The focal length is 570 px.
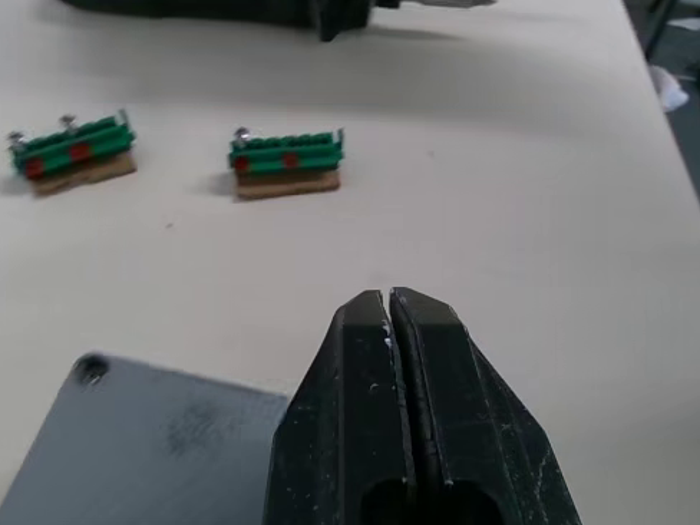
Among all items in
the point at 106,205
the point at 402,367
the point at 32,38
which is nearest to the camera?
the point at 402,367

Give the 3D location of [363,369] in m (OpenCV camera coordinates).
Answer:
(0.002, 0.013, 0.070)

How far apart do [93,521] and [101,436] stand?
0.017 metres

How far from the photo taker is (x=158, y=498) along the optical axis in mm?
110

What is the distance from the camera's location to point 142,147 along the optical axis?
0.783ft

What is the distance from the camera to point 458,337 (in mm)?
75

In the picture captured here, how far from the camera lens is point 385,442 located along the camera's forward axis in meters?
0.061

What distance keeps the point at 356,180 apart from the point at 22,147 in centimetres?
13.1

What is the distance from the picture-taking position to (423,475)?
2.43 inches

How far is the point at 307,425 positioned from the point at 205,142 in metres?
0.199

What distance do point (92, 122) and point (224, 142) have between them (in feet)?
0.196

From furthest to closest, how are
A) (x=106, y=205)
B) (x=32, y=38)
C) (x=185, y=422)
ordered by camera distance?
(x=32, y=38), (x=106, y=205), (x=185, y=422)

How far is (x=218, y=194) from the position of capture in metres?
0.227

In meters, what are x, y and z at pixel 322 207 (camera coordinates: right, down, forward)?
(-0.011, -0.022, 0.228)

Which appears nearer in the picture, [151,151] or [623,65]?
[151,151]

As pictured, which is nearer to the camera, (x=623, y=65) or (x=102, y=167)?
(x=102, y=167)

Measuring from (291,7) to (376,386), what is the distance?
0.825 ft

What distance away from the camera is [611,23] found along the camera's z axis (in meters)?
0.338

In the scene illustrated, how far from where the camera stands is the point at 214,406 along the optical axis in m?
0.122

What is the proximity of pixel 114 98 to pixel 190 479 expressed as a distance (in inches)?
7.86

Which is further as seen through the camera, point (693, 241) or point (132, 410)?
point (693, 241)

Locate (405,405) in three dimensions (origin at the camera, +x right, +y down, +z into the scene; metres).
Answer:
(0.007, 0.017, 0.068)

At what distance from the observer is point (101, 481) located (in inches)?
4.36
